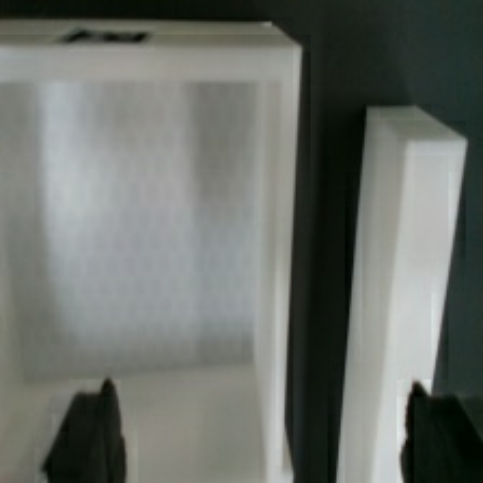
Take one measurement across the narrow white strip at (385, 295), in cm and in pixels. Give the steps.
Physical span ≈ 3.5 cm
Edge pixels: (352, 292), (442, 300)
Apparent span = √((442 - 352)² + (300 - 292)²) = 90 px
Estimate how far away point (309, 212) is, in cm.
14.1
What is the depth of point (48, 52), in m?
0.080
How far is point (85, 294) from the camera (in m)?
0.137
